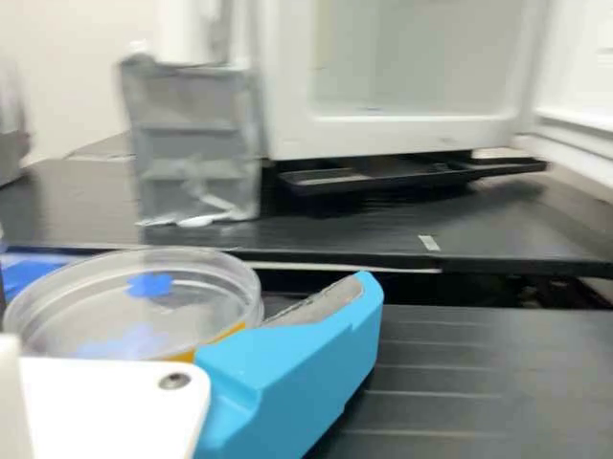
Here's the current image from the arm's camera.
Which of the surface at column 461, row 355 or the surface at column 448, row 69 is the shorter distance from the camera?
1) the surface at column 448, row 69 2) the surface at column 461, row 355
Answer:
2
Distance from the surface at column 216, row 108 to the surface at column 509, row 86?
1) 0.345m 2) 0.528m
Answer:
1
Which one is more in the foreground, the surface at column 271, row 105 or the surface at column 395, row 133?
1) the surface at column 271, row 105 2) the surface at column 395, row 133
Answer:
1
From where this photo was taken, how far away is the surface at column 509, row 86?
1) 0.470m 2) 0.224m
Answer:
1
Could you estimate how far the surface at column 216, row 108 is from the camera?
1) 0.532m 2) 0.292m
Answer:
2
